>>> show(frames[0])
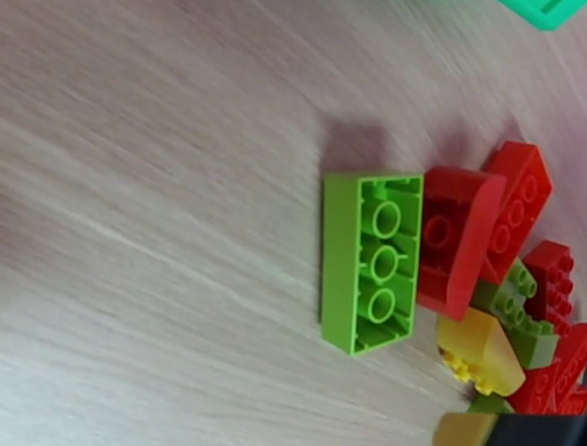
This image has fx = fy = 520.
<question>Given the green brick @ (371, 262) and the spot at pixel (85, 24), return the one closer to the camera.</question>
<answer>the spot at pixel (85, 24)</answer>
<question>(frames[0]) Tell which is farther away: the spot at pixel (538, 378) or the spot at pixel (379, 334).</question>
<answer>the spot at pixel (538, 378)</answer>
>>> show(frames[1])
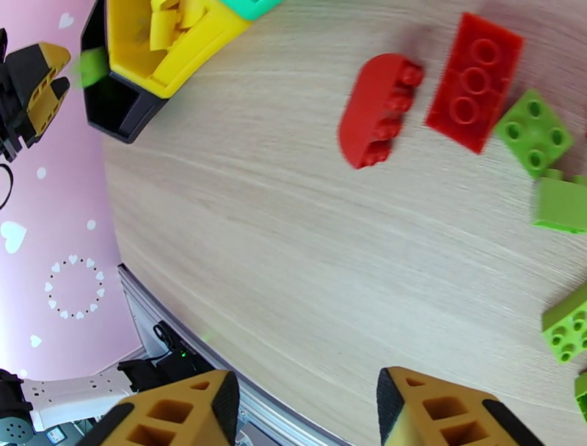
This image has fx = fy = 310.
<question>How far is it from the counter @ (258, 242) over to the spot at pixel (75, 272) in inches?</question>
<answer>21.8 inches</answer>
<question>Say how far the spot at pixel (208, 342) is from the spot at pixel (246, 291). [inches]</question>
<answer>6.8 inches</answer>
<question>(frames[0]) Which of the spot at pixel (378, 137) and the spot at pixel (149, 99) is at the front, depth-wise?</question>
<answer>the spot at pixel (149, 99)</answer>
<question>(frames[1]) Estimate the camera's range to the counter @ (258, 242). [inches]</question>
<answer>10.6 inches</answer>
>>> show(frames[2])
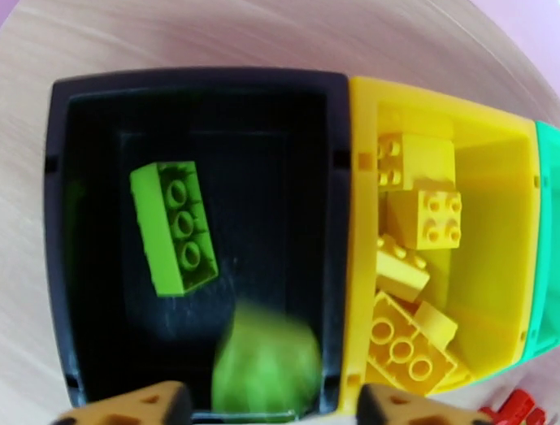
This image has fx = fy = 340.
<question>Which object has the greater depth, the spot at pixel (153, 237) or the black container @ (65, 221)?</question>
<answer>the spot at pixel (153, 237)</answer>
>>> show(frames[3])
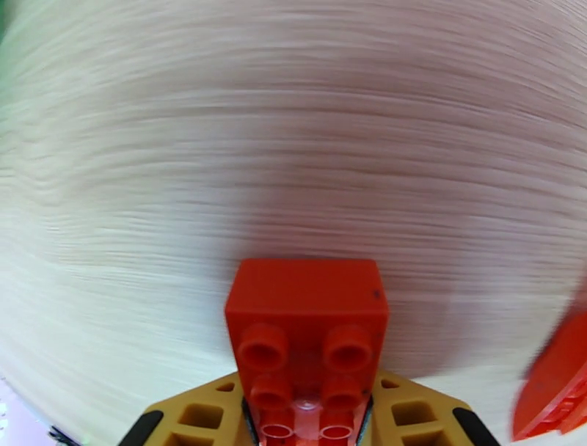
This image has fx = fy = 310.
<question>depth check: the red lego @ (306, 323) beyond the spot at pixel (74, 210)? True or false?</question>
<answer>false</answer>
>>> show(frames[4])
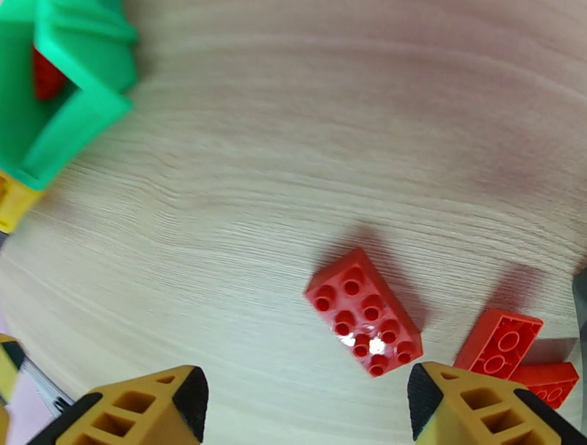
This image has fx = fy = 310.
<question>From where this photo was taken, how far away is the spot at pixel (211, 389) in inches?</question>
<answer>8.4 inches</answer>
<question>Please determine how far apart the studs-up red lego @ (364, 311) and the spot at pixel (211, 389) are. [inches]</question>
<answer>6.2 inches</answer>
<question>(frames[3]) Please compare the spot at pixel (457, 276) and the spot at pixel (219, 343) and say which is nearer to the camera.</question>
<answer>the spot at pixel (457, 276)</answer>
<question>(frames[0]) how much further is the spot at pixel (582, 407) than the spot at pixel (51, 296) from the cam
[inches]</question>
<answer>8.4 inches</answer>
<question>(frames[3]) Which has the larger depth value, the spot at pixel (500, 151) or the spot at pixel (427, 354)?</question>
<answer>the spot at pixel (427, 354)</answer>
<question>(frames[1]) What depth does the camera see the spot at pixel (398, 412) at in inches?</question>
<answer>2.7 inches</answer>
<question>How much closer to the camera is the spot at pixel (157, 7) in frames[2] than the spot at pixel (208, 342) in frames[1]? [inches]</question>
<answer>9.2 inches</answer>
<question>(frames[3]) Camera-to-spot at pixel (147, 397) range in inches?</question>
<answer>4.8 inches</answer>
